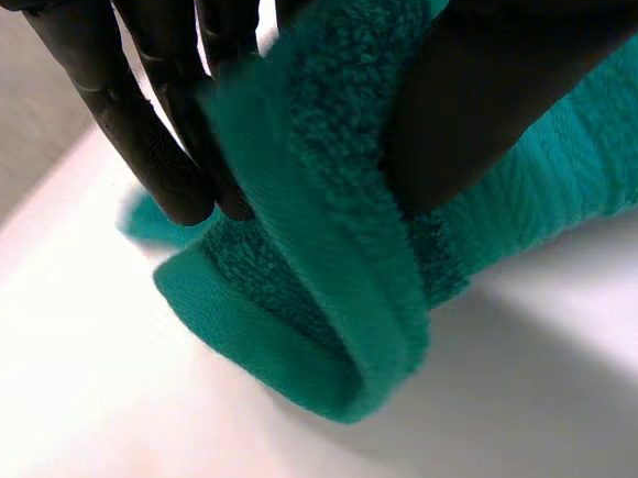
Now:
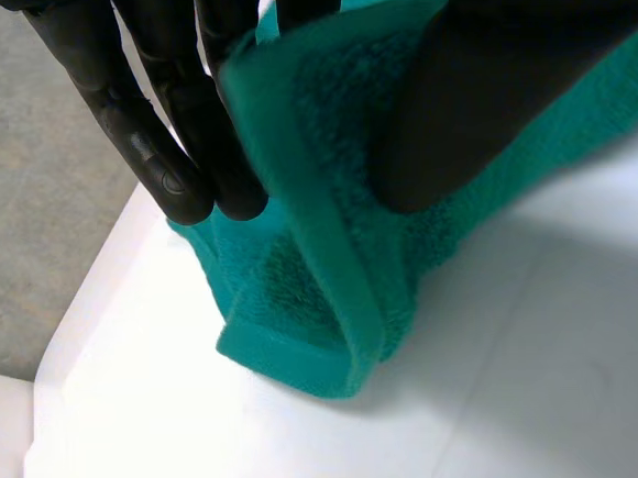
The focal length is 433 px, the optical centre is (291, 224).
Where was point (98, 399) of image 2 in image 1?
[7, 343]
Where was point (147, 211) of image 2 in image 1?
[97, 161]
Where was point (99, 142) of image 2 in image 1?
[62, 73]
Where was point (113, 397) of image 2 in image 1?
[23, 346]
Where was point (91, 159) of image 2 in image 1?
[49, 89]
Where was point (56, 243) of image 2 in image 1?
out of view
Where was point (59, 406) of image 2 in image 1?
out of view
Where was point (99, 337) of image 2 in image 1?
[21, 279]
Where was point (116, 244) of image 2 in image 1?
[57, 183]
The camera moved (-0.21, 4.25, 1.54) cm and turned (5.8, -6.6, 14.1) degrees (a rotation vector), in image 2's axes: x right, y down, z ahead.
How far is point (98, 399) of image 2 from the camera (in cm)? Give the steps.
In image 1: (7, 343)
Lens distortion: small
Corrected for the turn = (7, 343) rotated by (-5.8, 6.6, -14.1) degrees = (105, 441)
Shift in y = 441 - 399 = 42 px
Pixels from centre = 441 - 224 = 217 px
Depth = (focal length × move down - pixels from centre × move ahead) / shift = (433 × 4.25 - 217 × 1.54) / 42 = (1840.25 - 334.18) / 42 = 1506.07 / 42 = 35.9 cm
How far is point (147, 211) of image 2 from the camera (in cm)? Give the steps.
In image 1: (97, 161)
Lens distortion: small
Corrected for the turn = (97, 161) rotated by (-5.8, 6.6, -14.1) degrees = (151, 247)
Shift in y = 247 - 211 = 36 px
Pixels from centre = 247 - 224 = 23 px
Depth = (focal length × move down - pixels from centre × move ahead) / shift = (433 × 4.25 - 23 × 1.54) / 36 = (1840.25 - 35.42) / 36 = 1804.83 / 36 = 50.1 cm
